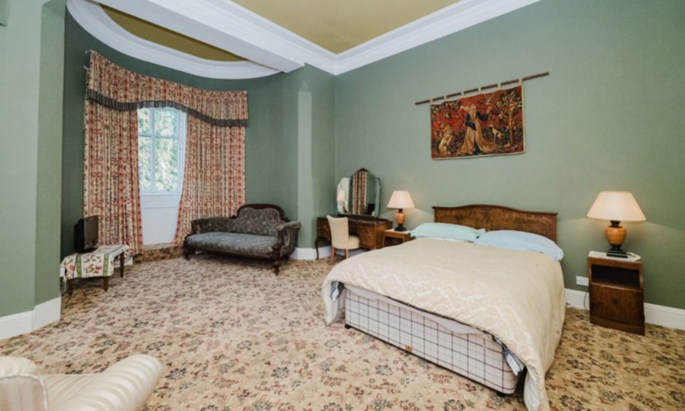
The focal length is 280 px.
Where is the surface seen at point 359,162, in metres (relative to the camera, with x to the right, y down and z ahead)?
(0.30, -0.74, 4.93)

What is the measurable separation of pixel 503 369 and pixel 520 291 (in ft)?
1.55

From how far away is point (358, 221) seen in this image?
14.5 feet

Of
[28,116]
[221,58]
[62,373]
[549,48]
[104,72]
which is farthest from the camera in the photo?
[221,58]

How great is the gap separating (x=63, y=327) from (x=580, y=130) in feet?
17.5

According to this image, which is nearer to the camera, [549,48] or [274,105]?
[549,48]

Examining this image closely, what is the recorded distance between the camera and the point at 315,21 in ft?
13.0

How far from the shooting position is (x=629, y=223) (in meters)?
2.76

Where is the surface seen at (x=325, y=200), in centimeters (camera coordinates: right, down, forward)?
(-31, -10, 513)

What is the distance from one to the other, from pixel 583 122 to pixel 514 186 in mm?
891

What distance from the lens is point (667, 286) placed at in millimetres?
2598

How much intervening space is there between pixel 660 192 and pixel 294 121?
464cm

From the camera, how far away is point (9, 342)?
2264 mm

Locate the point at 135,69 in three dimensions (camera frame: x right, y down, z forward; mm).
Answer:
(-3459, -2267, 4715)

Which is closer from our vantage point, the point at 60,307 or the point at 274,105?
the point at 60,307

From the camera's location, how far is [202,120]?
5297mm

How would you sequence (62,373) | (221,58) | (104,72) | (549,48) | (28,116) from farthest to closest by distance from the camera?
(221,58) > (104,72) > (549,48) > (28,116) > (62,373)

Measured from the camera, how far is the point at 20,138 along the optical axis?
7.78ft

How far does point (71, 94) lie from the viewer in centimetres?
370

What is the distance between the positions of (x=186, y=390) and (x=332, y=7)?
4238mm

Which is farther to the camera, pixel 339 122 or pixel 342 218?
pixel 339 122

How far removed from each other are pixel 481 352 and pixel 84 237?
167 inches

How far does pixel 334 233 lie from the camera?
14.3 feet
